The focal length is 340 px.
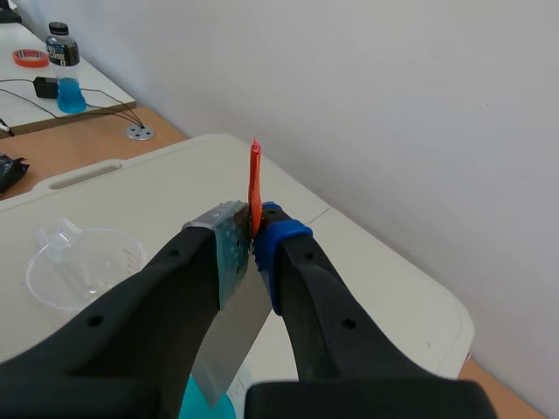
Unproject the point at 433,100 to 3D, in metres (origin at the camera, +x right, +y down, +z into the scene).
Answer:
(0.237, -0.170, 0.541)

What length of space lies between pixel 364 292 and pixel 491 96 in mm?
339

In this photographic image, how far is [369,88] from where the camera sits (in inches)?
23.55

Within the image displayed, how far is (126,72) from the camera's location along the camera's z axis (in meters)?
1.054

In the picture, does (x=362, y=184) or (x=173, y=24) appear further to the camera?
(x=173, y=24)

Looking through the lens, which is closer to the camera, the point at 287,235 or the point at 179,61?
the point at 287,235

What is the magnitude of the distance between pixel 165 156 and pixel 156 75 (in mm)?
516

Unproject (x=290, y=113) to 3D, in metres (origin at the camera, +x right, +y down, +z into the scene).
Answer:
(0.012, -0.199, 0.729)

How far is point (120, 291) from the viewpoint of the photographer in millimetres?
72

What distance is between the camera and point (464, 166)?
55.4 centimetres

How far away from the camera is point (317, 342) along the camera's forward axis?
0.218 feet

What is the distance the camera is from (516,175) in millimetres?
514

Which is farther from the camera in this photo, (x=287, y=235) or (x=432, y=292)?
(x=432, y=292)

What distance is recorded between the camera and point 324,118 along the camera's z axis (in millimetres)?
681

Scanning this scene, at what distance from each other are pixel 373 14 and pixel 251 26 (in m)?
0.265

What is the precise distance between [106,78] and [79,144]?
1.169 ft

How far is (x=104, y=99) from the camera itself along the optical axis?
1.017m

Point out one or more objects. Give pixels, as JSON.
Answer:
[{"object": "orange handle", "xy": [255, 188]}, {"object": "spatula", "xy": [230, 337]}]
